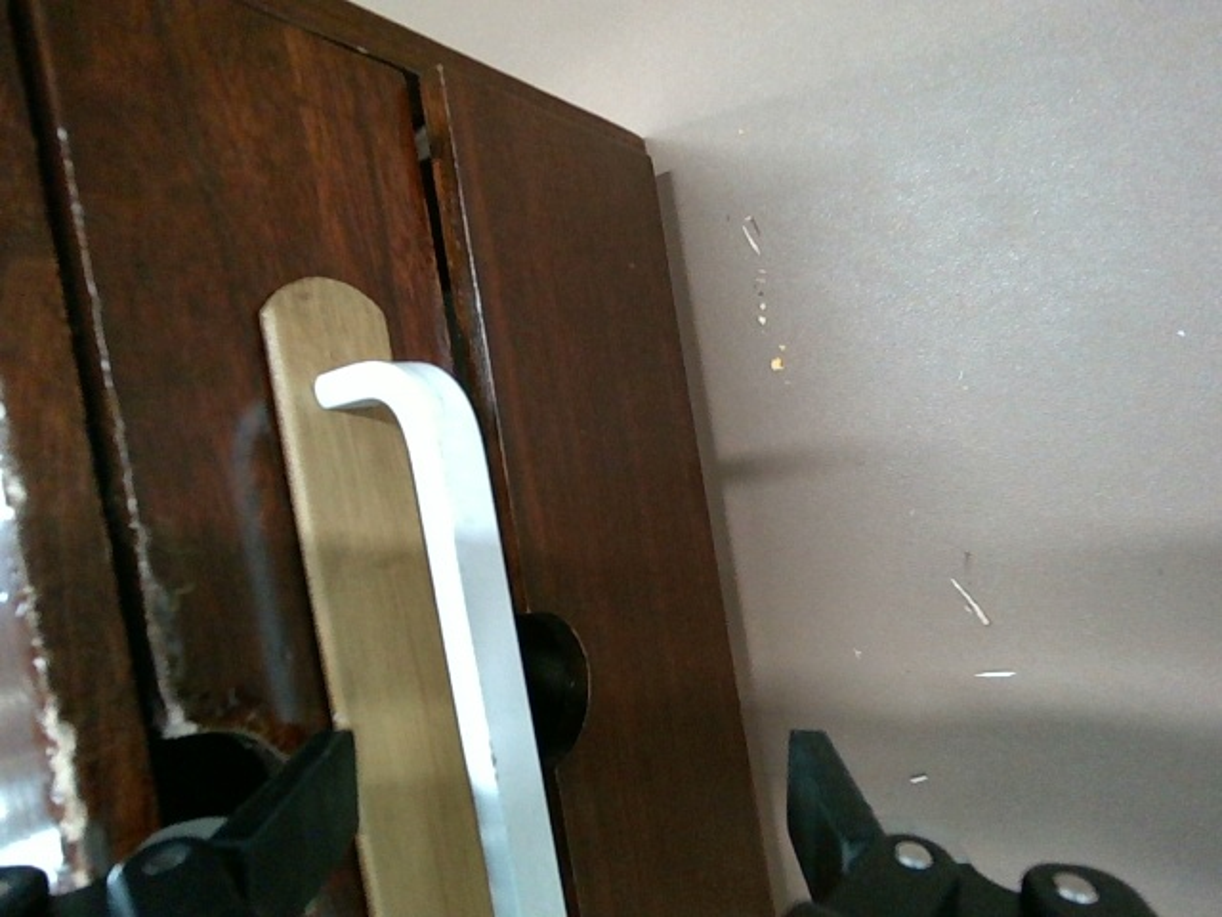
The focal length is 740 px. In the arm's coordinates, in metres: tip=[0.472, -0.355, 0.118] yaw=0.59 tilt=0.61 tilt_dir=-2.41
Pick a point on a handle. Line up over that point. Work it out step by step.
Handle: at (461, 574)
Where the gripper would land: (570, 746)
Error right in the picture ≈ 0.001 m
Error up in the picture ≈ 0.048 m
Picture right, in the arm's axes = (cos(yaw), sin(yaw)) = (cos(0.59), sin(0.59)) = (0.831, 0.556)
Picture up, in the arm's axes = (-sin(yaw), cos(yaw)) = (-0.556, 0.831)
Move = error right · picture right + error up · picture up = 0.001 · (0.831, 0.556) + 0.048 · (-0.556, 0.831) = (-0.026, 0.040) m
Target = tip + move = (0.472, -0.355) + (-0.026, 0.040) = (0.446, -0.315) m
Length of the move = √((-0.026)² + 0.040²) = 0.048 m
Already lined up (within 0.02 m)? 0.048 ≥ 0.02, so no
